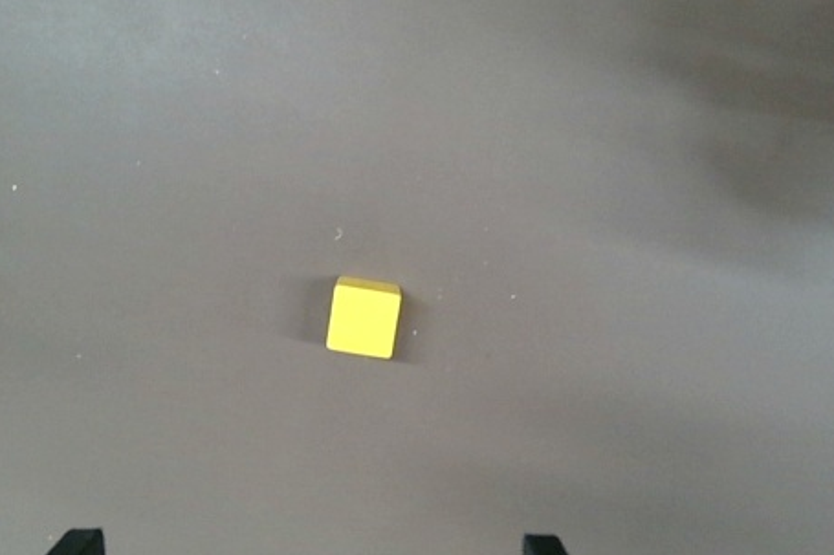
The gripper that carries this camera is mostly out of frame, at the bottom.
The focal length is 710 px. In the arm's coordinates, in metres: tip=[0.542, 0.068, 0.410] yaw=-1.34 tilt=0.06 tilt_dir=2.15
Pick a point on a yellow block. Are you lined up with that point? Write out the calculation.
Yellow block: at (365, 308)
Where the gripper would land: (378, 303)
Error right in the picture: about -0.009 m
Error up in the picture: about -0.004 m
Picture right, in the arm's axes = (cos(yaw), sin(yaw)) = (cos(-1.34), sin(-1.34)) = (0.229, -0.973)
Picture up, in the arm's axes = (-sin(yaw), cos(yaw)) = (0.973, 0.229)
Move = error right * picture right + error up * picture up = -0.009 * (0.229, -0.973) + (-0.004) * (0.973, 0.229) = (-0.006, 0.008) m
New position = tip + move = (0.542, 0.068) + (-0.006, 0.008) = (0.536, 0.076) m
Distance to move = sqrt((-0.006)^2 + 0.008^2) = 0.010 m
Lined up (within 0.02 m)? 0.010 < 0.02, so yes
